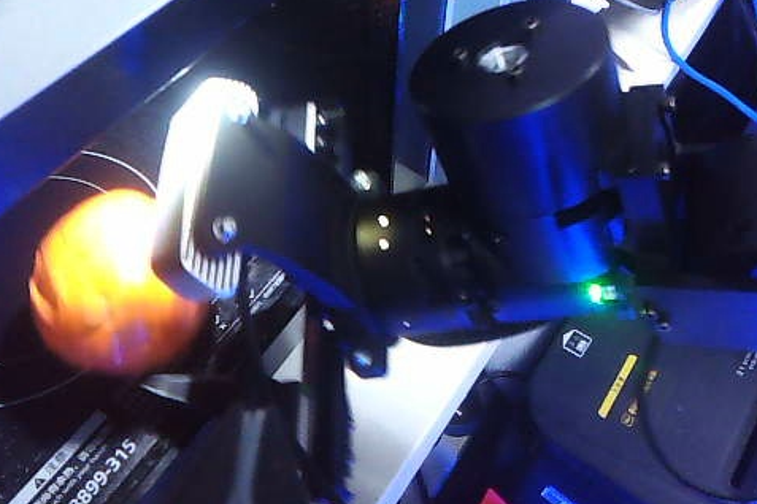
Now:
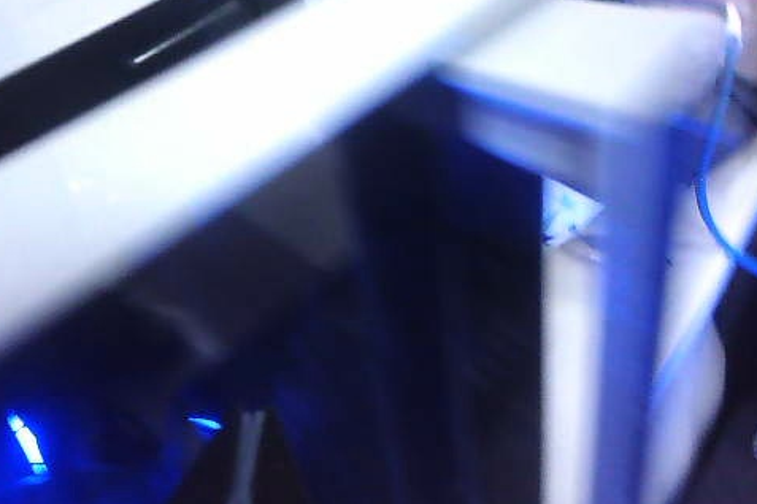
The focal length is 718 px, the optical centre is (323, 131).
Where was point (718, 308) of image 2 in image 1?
hidden
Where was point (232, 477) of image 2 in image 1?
on the gripper
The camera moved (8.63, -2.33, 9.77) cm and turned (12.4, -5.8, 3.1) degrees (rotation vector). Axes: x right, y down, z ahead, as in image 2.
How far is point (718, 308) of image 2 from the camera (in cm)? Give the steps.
Same point in image 1: hidden, so can't triangulate
Estimated depth ≈ 42.9 cm
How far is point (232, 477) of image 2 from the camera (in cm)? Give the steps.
Same point in image 1: it moves with the camera, so can't triangulate
Estimated depth ≈ 7.9 cm
